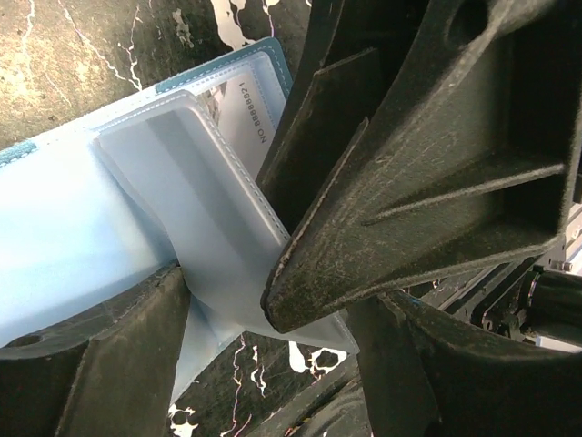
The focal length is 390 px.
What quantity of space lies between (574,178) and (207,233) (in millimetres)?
97

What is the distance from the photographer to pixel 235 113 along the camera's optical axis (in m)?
0.15

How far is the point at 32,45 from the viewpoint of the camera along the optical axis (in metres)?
0.11

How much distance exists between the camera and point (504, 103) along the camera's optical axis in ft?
0.33

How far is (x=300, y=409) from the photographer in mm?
214

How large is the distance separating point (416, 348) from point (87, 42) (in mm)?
128

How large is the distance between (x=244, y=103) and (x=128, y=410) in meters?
0.11

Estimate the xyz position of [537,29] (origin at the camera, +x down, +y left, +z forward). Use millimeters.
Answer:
(-41, -53, 87)

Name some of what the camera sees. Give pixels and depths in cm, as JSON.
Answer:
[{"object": "card holder", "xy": [31, 247], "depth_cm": 11.0}]

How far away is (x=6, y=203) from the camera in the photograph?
105 millimetres

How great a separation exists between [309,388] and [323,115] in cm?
15.6

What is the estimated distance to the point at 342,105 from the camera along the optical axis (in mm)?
117

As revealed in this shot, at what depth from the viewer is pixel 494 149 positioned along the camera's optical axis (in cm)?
10.4

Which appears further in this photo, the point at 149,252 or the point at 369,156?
the point at 149,252

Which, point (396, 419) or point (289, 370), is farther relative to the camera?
point (289, 370)

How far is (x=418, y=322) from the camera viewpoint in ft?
0.29

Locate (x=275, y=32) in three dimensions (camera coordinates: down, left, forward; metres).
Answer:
(-0.080, 0.007, 0.169)

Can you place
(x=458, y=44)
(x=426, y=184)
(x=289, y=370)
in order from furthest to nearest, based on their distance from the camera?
(x=289, y=370) > (x=426, y=184) > (x=458, y=44)
